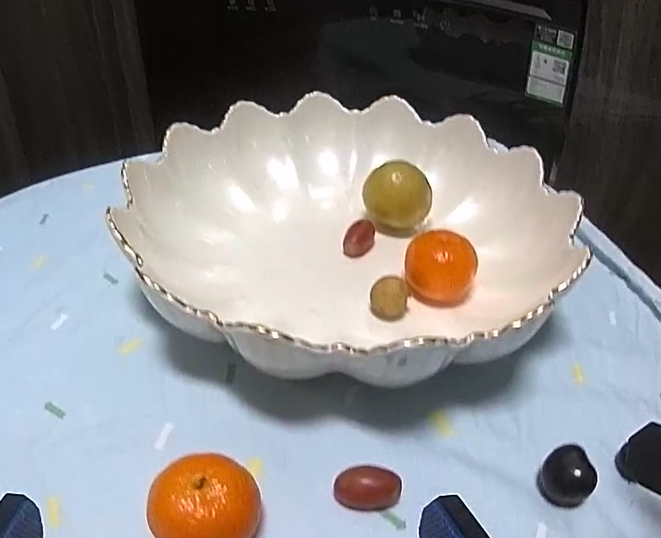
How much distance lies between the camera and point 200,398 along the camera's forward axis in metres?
0.255

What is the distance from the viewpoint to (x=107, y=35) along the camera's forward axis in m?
0.697

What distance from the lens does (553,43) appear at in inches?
19.40

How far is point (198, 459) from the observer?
195 mm

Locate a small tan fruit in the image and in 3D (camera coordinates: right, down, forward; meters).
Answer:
(388, 297), at (0.032, 0.015, 0.295)

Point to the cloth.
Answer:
(28, 374)

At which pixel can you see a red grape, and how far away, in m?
[358, 236], 0.345 m

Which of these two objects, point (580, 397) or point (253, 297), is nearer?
point (580, 397)

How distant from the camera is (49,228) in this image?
380 millimetres

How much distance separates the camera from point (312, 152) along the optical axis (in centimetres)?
41.7

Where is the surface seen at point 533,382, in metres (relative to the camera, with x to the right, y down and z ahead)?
(0.116, 0.058, 0.276)

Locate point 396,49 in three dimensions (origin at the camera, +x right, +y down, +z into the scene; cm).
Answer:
(8.5, -25.6, 57.9)

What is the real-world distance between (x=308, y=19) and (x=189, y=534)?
59.0 cm

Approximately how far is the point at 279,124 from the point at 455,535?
366 millimetres

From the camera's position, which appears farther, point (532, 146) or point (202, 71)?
point (202, 71)

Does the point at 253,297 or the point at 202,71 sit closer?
the point at 253,297

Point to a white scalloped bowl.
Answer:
(201, 219)

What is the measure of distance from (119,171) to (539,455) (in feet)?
1.356

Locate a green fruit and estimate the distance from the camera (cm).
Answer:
[396, 193], 35.0 cm

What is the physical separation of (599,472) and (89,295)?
31.9 cm

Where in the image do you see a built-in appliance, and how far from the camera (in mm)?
(355,29), 585 mm

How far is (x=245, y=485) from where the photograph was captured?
7.46 inches

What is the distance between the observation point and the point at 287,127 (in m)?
0.414
